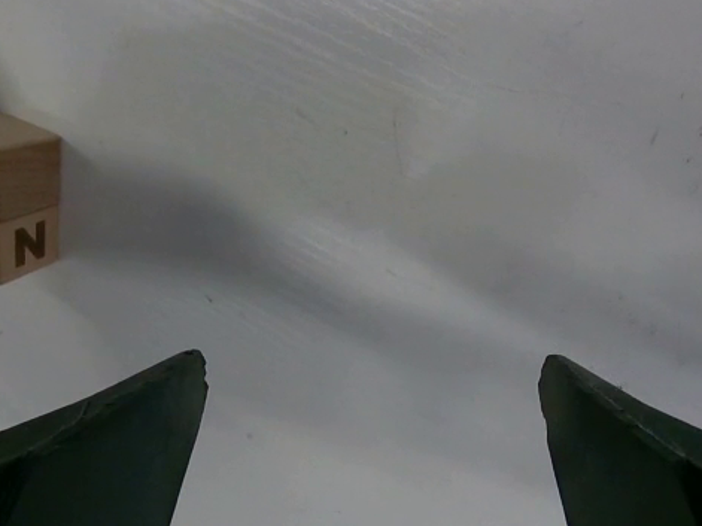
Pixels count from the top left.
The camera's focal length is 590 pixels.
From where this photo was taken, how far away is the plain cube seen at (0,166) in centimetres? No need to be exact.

Its depth is about 22 cm.

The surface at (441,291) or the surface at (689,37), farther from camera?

I'd go with the surface at (441,291).

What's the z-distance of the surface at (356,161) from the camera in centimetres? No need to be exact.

That's 20 cm.

